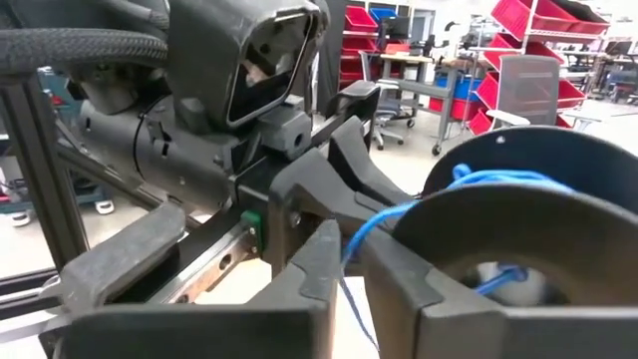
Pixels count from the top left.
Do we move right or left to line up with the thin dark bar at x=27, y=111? left
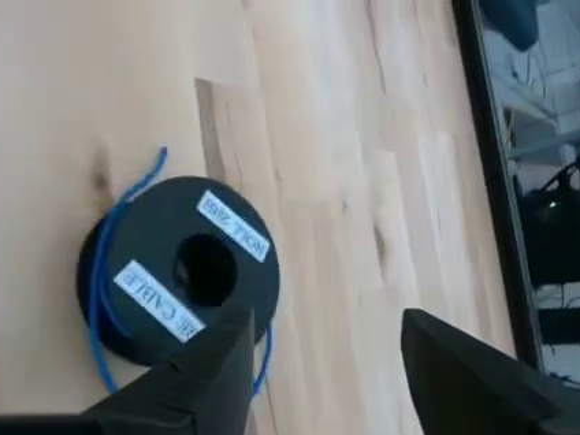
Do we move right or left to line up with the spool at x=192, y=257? left
